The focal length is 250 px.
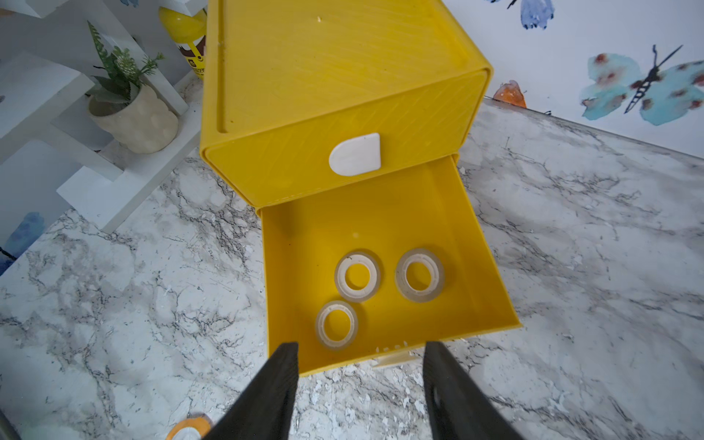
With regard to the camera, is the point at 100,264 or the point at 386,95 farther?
the point at 100,264

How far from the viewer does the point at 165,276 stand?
36.0cm

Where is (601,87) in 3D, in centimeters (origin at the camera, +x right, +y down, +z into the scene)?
(37.0, -18.3, 36.6)

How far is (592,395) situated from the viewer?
0.256m

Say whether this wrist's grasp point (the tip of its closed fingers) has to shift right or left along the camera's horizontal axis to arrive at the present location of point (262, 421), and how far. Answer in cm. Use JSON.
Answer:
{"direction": "left", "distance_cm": 2.4}

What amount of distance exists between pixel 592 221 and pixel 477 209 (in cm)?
14.4

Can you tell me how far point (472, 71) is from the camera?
0.488 ft

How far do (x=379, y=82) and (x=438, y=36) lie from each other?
5.4 cm

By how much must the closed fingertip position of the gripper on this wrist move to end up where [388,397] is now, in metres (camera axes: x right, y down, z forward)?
(0.038, 0.134, 0.178)

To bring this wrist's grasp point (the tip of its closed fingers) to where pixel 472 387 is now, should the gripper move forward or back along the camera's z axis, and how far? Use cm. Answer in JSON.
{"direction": "back", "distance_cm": 2.5}

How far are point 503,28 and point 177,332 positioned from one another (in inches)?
24.37

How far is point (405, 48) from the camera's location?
0.539ft

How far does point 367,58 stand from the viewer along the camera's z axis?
16.4 cm

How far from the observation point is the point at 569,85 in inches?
15.16

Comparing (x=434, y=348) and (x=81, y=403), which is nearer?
(x=434, y=348)

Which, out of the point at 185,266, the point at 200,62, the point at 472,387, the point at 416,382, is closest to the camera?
the point at 472,387

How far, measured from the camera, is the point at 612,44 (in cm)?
33.0

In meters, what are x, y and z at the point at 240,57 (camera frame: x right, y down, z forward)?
(-0.082, -0.109, 0.179)

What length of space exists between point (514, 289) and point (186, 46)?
0.623m

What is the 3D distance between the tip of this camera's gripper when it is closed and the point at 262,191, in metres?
0.139

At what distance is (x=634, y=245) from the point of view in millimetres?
312

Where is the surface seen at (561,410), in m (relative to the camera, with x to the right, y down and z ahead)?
(0.214, 0.184, 0.254)

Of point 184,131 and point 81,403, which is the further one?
point 184,131

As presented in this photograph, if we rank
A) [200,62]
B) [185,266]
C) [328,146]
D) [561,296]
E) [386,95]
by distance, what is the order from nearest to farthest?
[386,95] → [328,146] → [561,296] → [185,266] → [200,62]

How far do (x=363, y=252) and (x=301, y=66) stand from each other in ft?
0.546

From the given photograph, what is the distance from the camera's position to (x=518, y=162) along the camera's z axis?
1.239ft

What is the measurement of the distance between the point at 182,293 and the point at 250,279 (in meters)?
0.099
